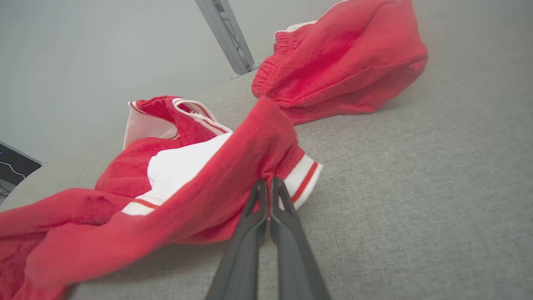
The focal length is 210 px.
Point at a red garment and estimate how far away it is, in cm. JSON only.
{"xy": [347, 61], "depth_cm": 15.4}
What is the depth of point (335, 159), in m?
0.16
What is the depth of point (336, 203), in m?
0.14
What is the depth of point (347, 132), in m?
0.17
